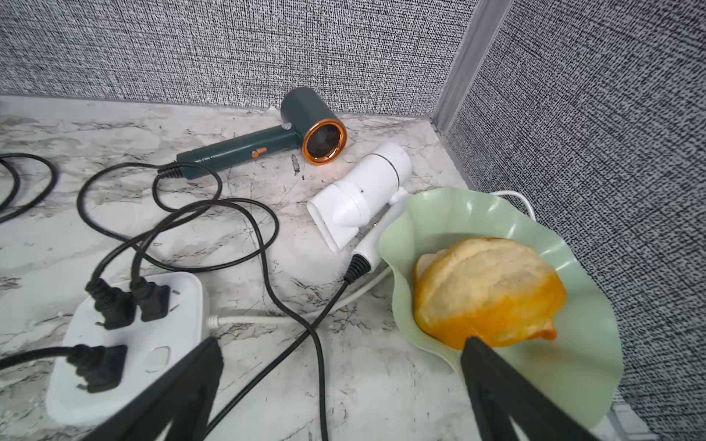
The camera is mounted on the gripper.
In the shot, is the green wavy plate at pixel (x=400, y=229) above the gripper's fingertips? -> Yes.
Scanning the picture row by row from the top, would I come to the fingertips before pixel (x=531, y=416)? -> Yes.
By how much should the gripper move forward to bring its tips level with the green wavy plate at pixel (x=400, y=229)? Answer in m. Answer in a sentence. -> The approach depth from the fingertips to the green wavy plate at pixel (x=400, y=229) is about 0.178 meters.
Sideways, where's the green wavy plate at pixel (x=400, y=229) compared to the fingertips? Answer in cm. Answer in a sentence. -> The lateral move that lines the hand up with the green wavy plate at pixel (x=400, y=229) is 6.2 centimeters to the right.
